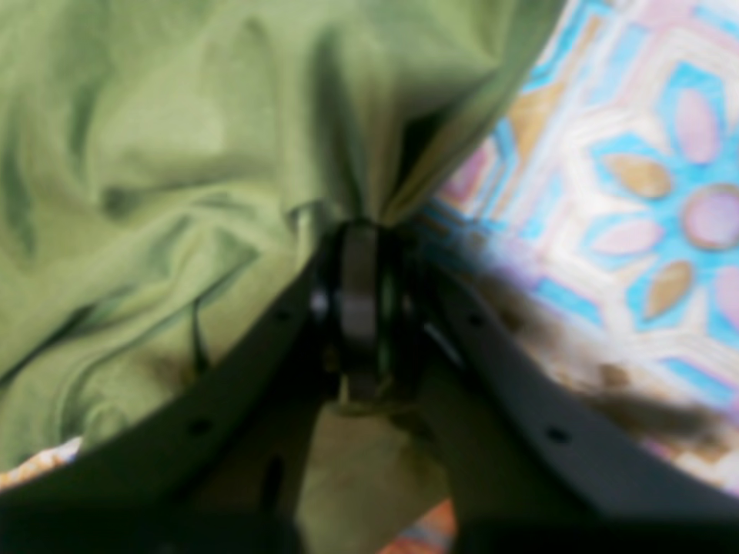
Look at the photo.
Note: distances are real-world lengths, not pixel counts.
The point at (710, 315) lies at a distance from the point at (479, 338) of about 0.082 meters.
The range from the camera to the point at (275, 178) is 0.120 meters.
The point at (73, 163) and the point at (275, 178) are 0.067 meters apart.
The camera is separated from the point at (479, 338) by 0.076 meters.
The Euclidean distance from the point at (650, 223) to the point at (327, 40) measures 0.098 meters.
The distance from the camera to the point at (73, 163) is 0.132 meters.
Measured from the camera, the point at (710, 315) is 0.113 meters away.
